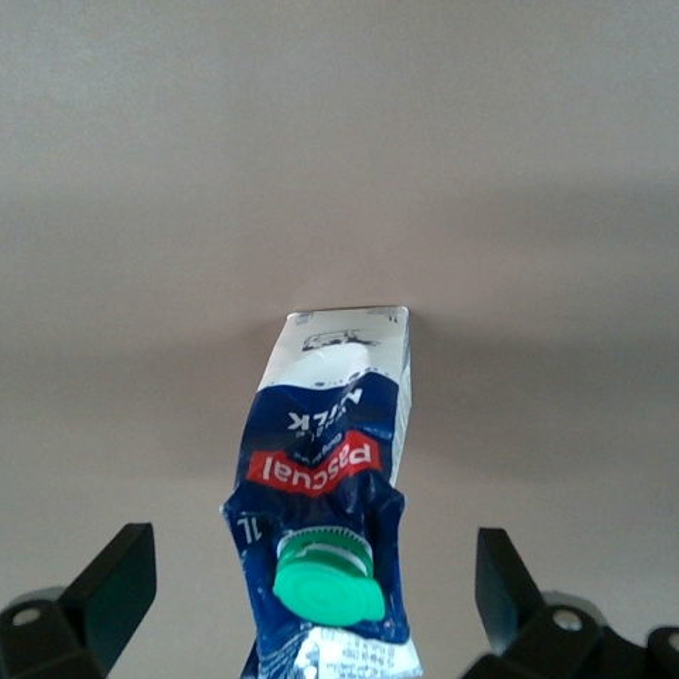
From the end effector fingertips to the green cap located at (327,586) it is 0.5 inches.
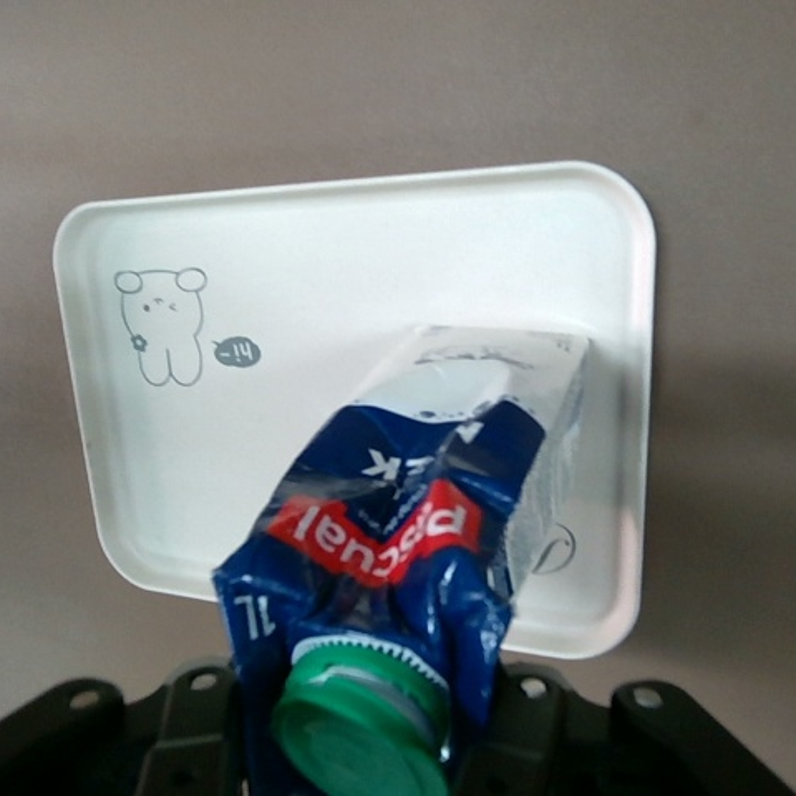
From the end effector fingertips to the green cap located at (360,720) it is 2.8 inches.
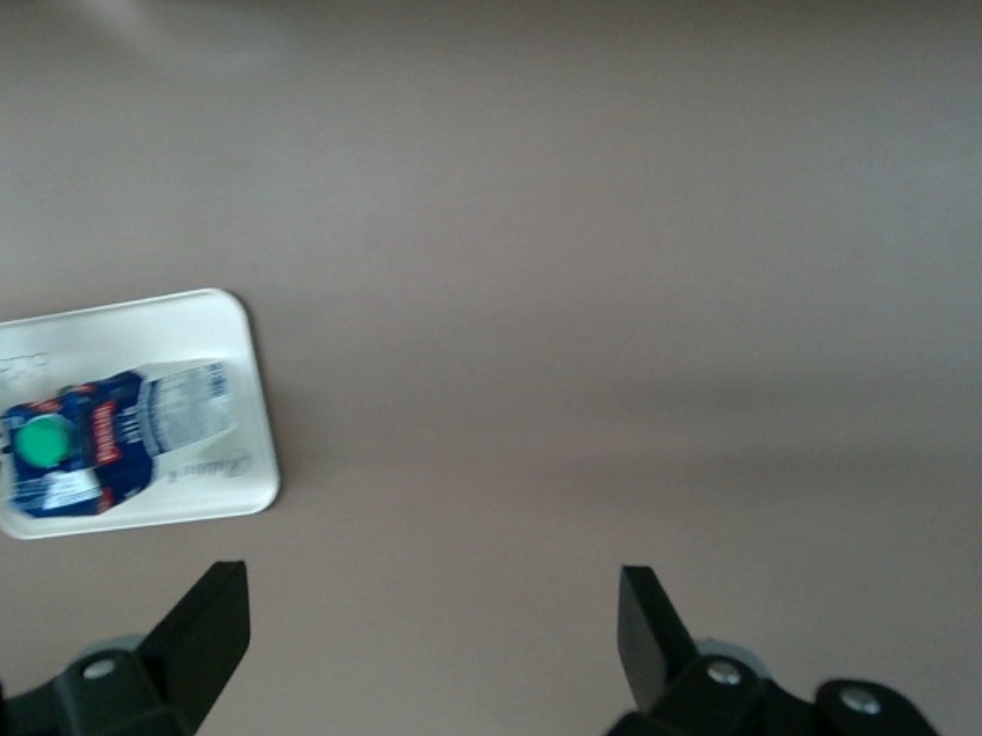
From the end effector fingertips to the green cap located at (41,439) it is 14.9 inches.
